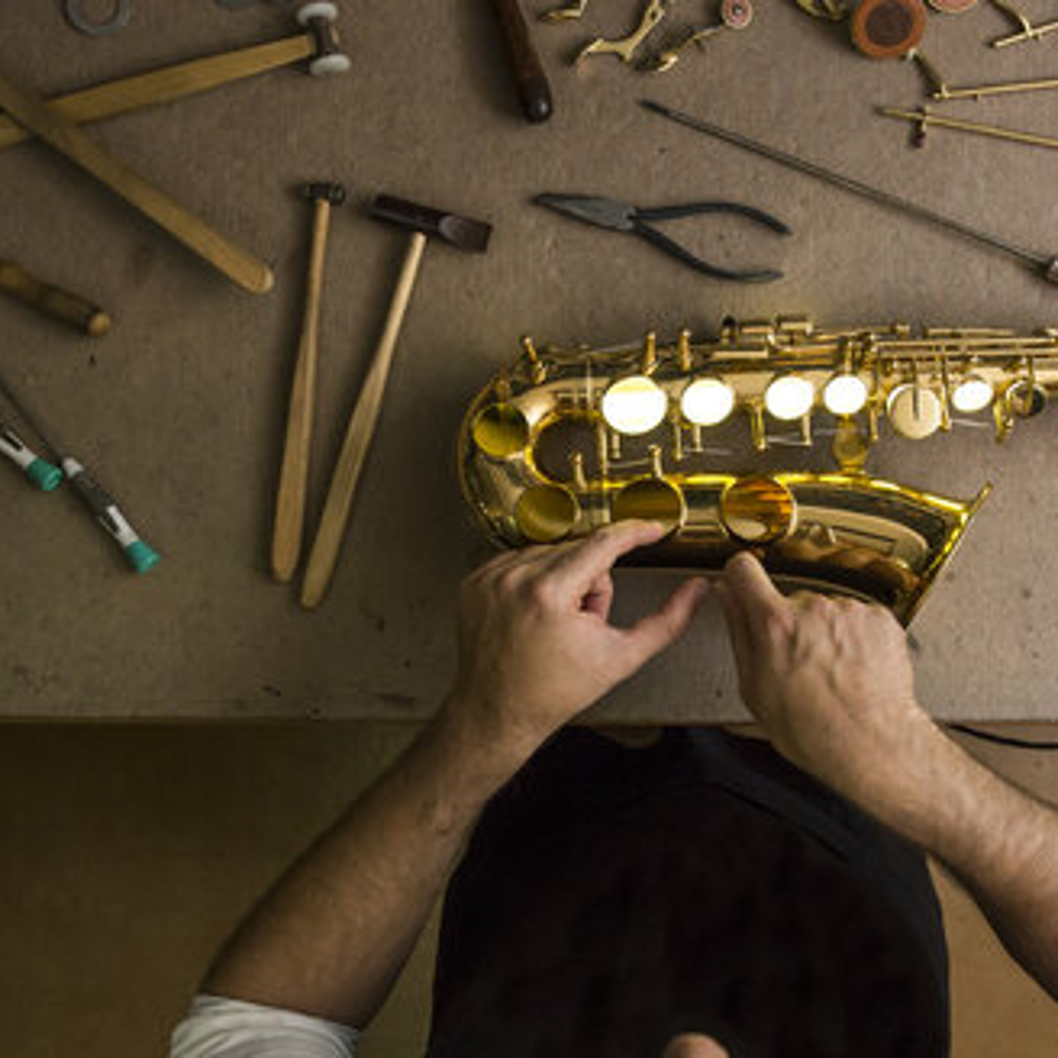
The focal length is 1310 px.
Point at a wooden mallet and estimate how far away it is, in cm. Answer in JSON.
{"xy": [379, 379], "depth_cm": 84.2}
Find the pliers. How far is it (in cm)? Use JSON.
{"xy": [643, 217], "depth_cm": 86.5}
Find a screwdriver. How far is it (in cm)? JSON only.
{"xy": [885, 198], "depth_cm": 88.0}
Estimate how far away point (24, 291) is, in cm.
82.7
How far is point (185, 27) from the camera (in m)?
0.86
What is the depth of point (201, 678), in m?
0.83
